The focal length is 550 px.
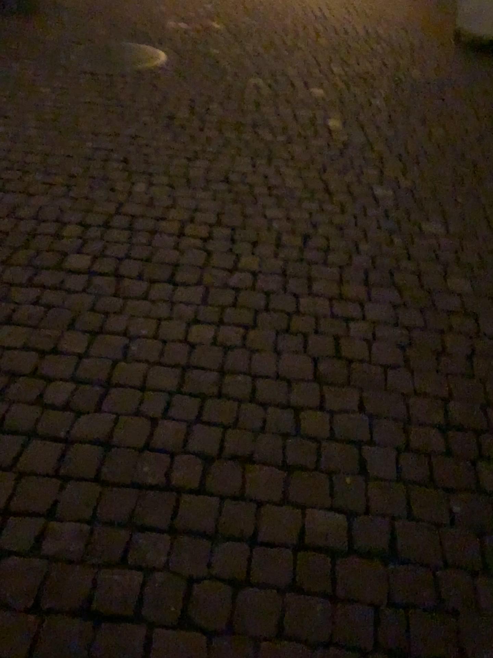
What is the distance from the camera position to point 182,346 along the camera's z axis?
1789 mm

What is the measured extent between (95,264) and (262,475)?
109 centimetres

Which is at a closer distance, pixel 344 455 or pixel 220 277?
pixel 344 455

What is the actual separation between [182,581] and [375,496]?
53 cm

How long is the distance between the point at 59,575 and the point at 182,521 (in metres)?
0.30

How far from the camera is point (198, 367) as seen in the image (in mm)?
1729

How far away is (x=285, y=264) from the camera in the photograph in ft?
6.96

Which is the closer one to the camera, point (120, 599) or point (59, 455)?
point (120, 599)

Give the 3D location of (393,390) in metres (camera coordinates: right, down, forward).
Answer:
(0.46, 0.21, 1.71)

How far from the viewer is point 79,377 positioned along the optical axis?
5.48ft

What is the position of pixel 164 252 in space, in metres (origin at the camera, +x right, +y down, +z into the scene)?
(-0.32, -0.28, 2.16)

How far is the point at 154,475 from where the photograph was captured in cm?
143

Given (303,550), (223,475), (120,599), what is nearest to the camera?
(120,599)

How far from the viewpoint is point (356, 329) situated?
1857mm

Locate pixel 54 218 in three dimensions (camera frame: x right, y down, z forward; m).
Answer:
(-0.82, -0.44, 2.35)

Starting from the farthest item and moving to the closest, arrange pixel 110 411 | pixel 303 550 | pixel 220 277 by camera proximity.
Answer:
pixel 220 277 → pixel 110 411 → pixel 303 550

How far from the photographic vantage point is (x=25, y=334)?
1.81 m

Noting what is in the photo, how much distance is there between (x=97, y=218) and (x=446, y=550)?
1.80 meters

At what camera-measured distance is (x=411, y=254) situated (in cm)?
227

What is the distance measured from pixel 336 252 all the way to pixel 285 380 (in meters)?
0.73

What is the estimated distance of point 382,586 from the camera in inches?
48.6

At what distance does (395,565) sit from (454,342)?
0.90m
